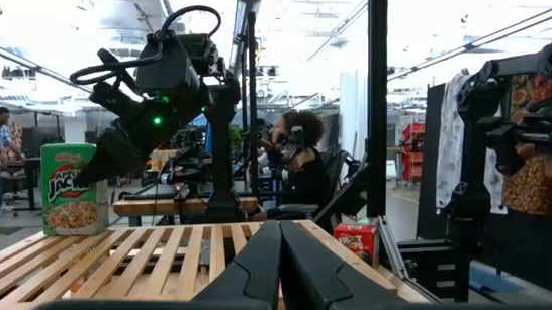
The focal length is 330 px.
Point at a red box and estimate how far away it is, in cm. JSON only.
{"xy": [356, 236], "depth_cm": 62.2}
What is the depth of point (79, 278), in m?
0.306
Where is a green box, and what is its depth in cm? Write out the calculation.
Location: (75, 203)
Edge pixels: (75, 143), (75, 234)
Apparent span = 234 - 143 = 91 px
Actual span ≈ 10.7 cm
Depth = focal length * actual span / apparent span = 330 * 10.7 / 91 = 38.8 cm
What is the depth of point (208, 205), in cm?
73.9
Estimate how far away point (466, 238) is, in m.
0.808
